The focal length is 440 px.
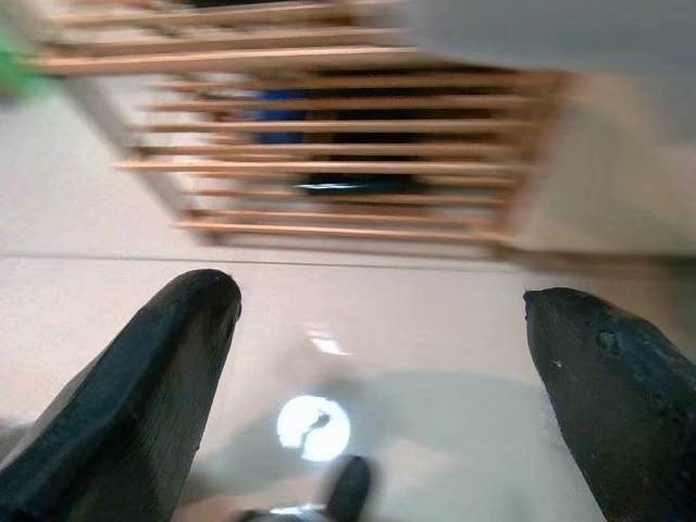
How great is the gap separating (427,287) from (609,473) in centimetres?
72.6

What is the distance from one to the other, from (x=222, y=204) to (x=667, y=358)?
0.867m

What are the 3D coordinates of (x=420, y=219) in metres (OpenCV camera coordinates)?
(0.135, -0.068, 0.833)

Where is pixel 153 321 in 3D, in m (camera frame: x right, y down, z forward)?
(-0.032, 0.011, 0.072)

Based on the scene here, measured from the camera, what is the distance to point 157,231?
911mm

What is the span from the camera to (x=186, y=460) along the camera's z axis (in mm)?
74

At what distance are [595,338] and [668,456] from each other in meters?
0.019

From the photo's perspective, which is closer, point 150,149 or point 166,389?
point 166,389

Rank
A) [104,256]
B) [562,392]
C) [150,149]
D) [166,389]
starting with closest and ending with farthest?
[166,389], [562,392], [150,149], [104,256]

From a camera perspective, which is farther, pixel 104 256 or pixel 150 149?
pixel 104 256

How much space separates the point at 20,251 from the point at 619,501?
115.0 cm

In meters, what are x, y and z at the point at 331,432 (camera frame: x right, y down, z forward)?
(-0.029, 0.286, 0.708)

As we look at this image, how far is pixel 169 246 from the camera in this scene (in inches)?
35.07

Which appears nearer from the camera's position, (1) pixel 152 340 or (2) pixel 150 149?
(1) pixel 152 340

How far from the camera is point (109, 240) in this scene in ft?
3.013

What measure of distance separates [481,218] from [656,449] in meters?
0.789

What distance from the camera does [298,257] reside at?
83.8cm

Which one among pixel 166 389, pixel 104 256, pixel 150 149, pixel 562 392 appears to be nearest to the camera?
pixel 166 389

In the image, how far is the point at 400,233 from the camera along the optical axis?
82.7 centimetres

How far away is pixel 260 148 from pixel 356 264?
0.883ft

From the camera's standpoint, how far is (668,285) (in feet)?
2.613

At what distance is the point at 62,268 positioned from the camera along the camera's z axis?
0.907m

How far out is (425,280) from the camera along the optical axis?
31.40 inches
